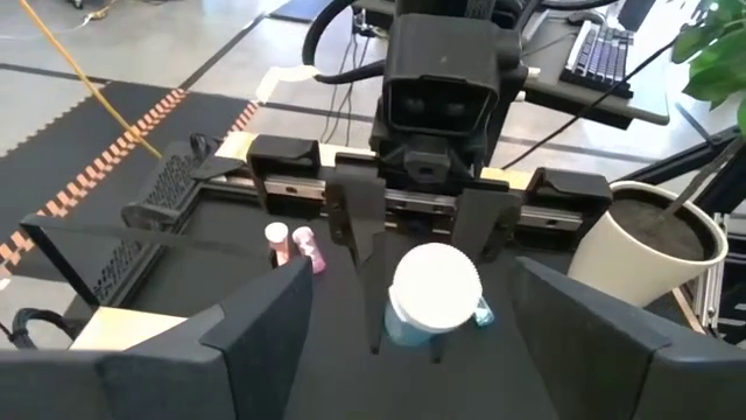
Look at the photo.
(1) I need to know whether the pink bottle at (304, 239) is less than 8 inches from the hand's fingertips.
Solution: no
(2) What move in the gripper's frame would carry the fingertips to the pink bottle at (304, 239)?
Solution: 10.8 centimetres to the left, 15.2 centimetres down, 37.2 centimetres forward
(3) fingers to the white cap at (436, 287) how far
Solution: approximately 0.8 centimetres
